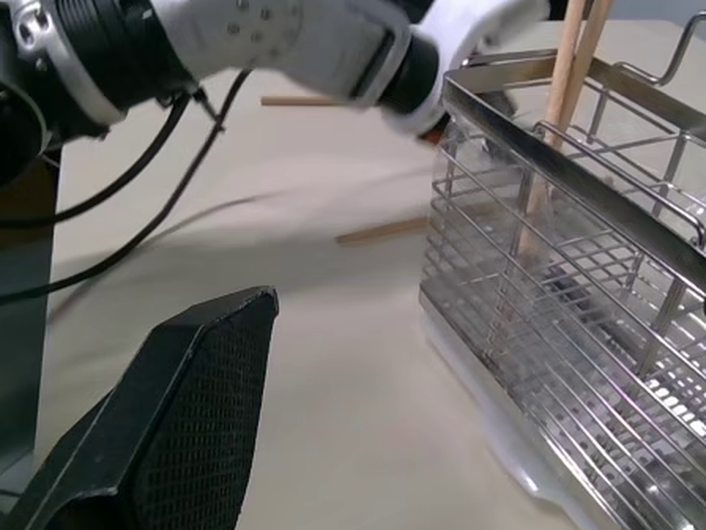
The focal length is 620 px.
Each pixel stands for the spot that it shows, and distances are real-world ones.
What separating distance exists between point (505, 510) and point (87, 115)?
258 mm

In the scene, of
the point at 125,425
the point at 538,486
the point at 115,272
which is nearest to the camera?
the point at 125,425

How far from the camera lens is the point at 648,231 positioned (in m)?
0.168

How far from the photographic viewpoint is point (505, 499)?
10.32 inches

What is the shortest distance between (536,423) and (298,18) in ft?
0.703

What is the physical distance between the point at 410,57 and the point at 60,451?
0.315 meters

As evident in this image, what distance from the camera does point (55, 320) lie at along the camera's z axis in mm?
340

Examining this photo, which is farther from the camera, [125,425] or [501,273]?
[501,273]

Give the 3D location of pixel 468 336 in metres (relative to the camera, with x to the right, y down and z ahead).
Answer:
(0.055, 0.034, 0.296)

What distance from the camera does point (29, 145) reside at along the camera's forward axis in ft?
0.919

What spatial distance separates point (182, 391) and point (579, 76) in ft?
0.844

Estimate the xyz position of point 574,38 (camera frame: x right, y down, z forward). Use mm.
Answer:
(99, -101, 272)

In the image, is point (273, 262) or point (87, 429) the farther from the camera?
point (273, 262)

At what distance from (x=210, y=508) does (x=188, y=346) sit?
1.9cm

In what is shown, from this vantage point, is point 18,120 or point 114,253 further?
point 114,253

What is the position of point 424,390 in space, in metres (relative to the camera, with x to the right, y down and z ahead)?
(0.036, 0.063, 0.309)

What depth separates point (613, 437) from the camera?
0.217 metres

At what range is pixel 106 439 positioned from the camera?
63 millimetres

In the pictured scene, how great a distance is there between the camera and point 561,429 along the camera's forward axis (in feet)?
0.812

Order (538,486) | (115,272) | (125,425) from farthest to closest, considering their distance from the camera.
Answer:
1. (115,272)
2. (538,486)
3. (125,425)

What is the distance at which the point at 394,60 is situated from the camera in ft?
1.093

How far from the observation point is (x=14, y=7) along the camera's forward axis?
0.282m
